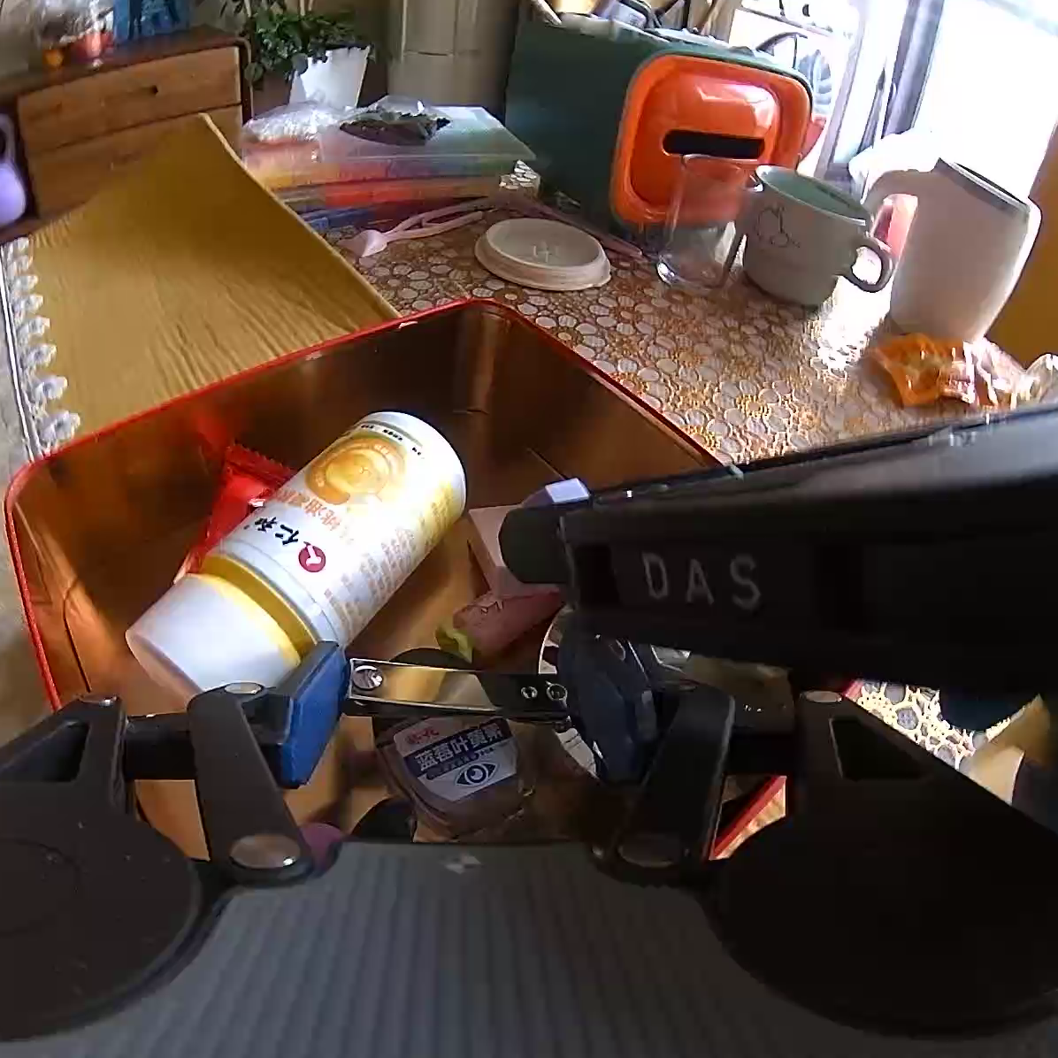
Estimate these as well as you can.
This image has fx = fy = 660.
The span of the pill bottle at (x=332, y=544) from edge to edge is 43 mm.
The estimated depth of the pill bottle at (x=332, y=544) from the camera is 167 mm.
